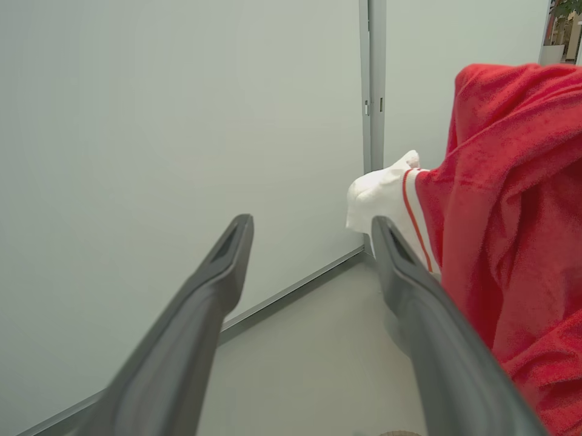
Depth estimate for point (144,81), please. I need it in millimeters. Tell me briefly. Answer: I'd estimate 449 millimetres.
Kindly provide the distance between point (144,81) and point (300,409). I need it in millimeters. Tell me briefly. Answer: Somewhere around 653 millimetres.
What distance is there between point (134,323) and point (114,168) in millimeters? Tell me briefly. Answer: Roughly 307 millimetres in a straight line.
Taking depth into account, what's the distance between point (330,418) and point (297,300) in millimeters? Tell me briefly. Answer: 323 millimetres
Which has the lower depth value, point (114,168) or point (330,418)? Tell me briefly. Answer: Point (114,168) is the nearer one.
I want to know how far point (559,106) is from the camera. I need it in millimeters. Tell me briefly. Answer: Around 103 millimetres.
